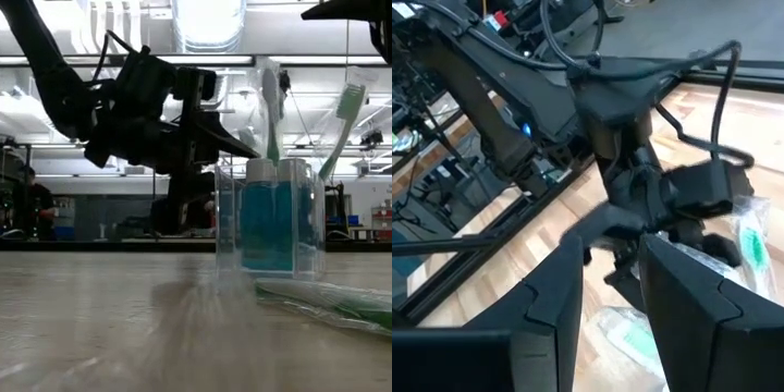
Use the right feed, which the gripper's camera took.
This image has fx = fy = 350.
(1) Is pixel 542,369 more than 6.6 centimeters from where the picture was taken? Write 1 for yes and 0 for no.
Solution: 0
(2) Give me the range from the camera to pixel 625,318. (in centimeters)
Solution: 41.6 centimeters
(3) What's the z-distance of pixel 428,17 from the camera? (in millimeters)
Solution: 353 millimeters
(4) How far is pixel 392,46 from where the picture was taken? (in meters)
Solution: 0.402 meters
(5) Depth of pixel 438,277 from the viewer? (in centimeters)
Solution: 69.2 centimeters
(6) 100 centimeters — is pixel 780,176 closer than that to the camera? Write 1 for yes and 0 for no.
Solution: 1
